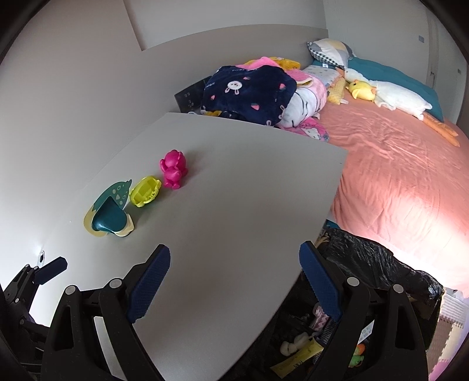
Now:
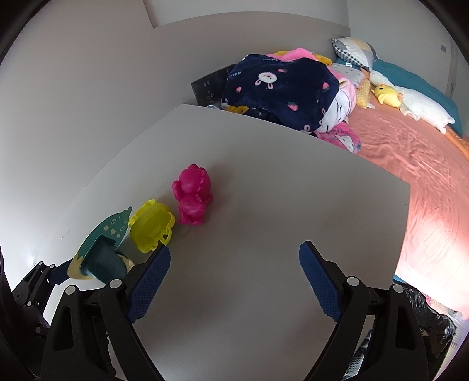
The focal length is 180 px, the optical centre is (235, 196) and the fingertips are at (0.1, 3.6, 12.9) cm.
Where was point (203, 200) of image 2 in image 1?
[180, 171]
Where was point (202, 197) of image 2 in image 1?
[179, 168]
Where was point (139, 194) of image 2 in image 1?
[136, 176]
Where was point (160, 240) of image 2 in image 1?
[151, 197]
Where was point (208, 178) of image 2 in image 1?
[184, 157]
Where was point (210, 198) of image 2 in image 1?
[185, 170]
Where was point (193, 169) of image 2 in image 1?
[174, 152]
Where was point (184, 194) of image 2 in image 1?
[167, 167]
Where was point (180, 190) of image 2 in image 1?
[164, 165]
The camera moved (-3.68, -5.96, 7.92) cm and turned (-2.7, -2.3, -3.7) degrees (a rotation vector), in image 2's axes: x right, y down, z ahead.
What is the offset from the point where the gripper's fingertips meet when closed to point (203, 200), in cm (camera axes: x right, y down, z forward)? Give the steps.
Same point in image 1: (180, 171)
Lens distortion: small
Corrected for the turn = (180, 171) rotated by (2.7, 2.3, 3.7) degrees = (189, 159)
Disparity in y = 159 - 200 = -41 px
Pixels from centre = 159 - 196 = -37 px
Depth = (focal length * move down - pixels from centre * move ahead) / disparity = (180 * (-5.96) - (-37) * 7.92) / (-41) = (-1072.8 - (-293.04)) / (-41) = -779.76 / (-41) = 19.0 cm
Right of the camera = (x - centre x) * depth / focal length = (203 - 235) * 19.0 / 180 = -3.4 cm
Down from the camera = (y - centre y) * depth / focal length = (200 - 196) * 19.0 / 180 = 0.4 cm
From the fingertips = (right, down, depth) - fingertips = (-3.4, 0.4, 19.0) - (0.1, 3.6, 12.9) = (-3.5, -3.2, 6.1) cm
Between the fingers? no
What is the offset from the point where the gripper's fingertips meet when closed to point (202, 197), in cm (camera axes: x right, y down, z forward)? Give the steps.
Same point in image 1: (179, 168)
Lens distortion: small
Corrected for the turn = (179, 168) rotated by (2.7, 2.3, 3.7) degrees = (189, 156)
Disparity in y = 156 - 197 = -41 px
Pixels from centre = 156 - 196 = -40 px
Depth = (focal length * move down - pixels from centre * move ahead) / disparity = (180 * (-5.96) - (-40) * 7.92) / (-41) = (-1072.8 - (-316.8)) / (-41) = -756 / (-41) = 18.4 cm
Right of the camera = (x - centre x) * depth / focal length = (202 - 235) * 18.4 / 180 = -3.4 cm
Down from the camera = (y - centre y) * depth / focal length = (197 - 196) * 18.4 / 180 = 0.1 cm
From the fingertips = (right, down, depth) - fingertips = (-3.4, 0.1, 18.4) - (0.1, 3.6, 12.9) = (-3.5, -3.5, 5.5) cm
Between the fingers? no
